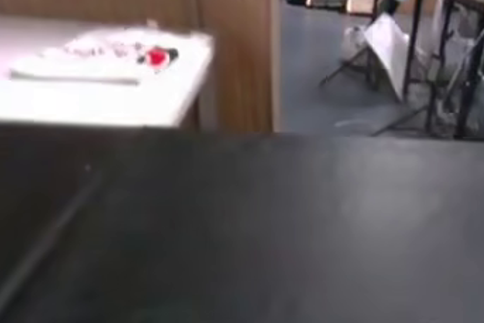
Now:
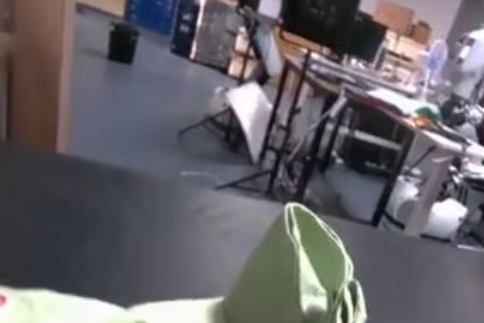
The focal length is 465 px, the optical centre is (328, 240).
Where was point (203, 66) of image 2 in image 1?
[321, 10]
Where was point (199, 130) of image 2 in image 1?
[338, 77]
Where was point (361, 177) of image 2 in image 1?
out of view
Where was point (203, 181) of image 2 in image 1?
[357, 128]
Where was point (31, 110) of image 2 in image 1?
[245, 96]
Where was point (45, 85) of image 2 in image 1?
[256, 69]
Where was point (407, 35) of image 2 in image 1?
out of view
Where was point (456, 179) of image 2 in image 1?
out of view
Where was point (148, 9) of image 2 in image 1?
out of view
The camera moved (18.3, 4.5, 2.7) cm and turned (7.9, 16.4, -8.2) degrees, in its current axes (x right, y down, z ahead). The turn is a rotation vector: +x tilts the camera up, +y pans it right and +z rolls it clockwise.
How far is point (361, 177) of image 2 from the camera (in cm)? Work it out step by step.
Match in image 1: out of view, so can't triangulate
Depth by eye ≈ 380.0 cm
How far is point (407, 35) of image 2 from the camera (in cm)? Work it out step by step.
Match in image 1: out of view, so can't triangulate
Depth by eye ≈ 645.2 cm
